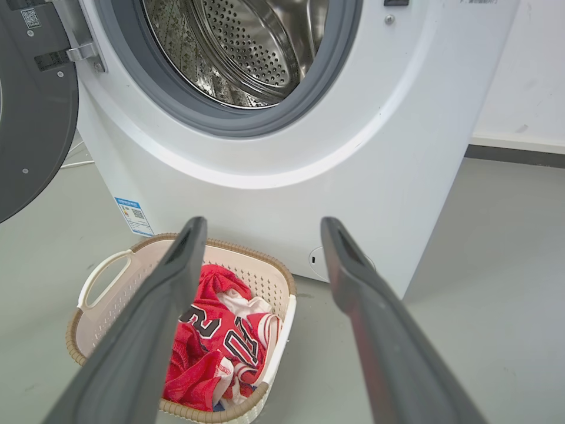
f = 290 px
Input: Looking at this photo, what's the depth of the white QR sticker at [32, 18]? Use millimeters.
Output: I'd say 325 mm.
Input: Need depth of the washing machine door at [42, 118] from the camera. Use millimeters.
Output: About 380 mm from the camera.
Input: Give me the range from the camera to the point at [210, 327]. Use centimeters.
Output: It's 43.2 cm away.
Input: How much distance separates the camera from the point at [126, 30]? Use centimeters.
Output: It's 38.4 cm away.
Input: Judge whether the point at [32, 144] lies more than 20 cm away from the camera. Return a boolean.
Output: true
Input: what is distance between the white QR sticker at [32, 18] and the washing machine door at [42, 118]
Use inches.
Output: Around 5.0 in.
